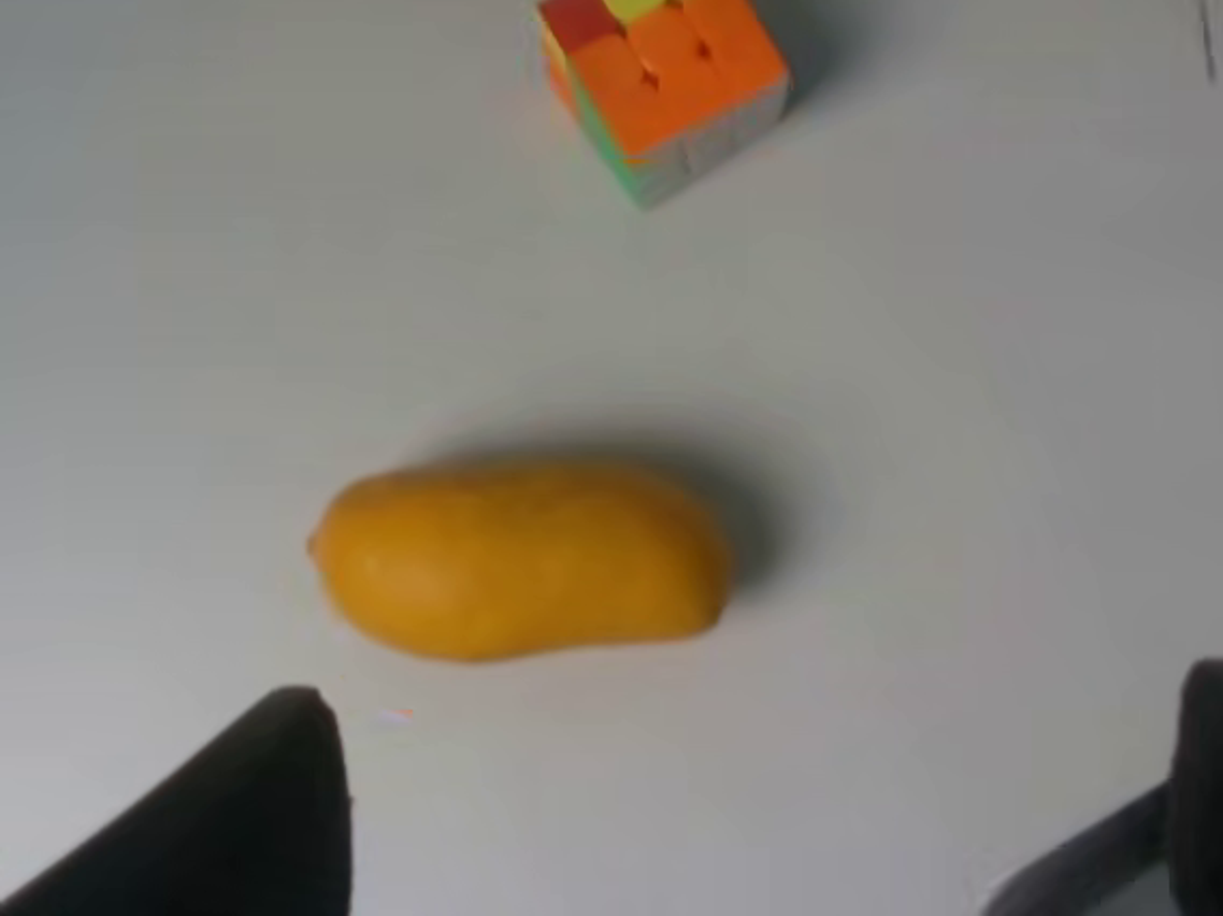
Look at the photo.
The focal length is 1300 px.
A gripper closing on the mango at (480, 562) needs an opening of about 0.056 m.
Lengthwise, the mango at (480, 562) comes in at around 0.119 m.
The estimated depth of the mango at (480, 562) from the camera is 0.364 m.
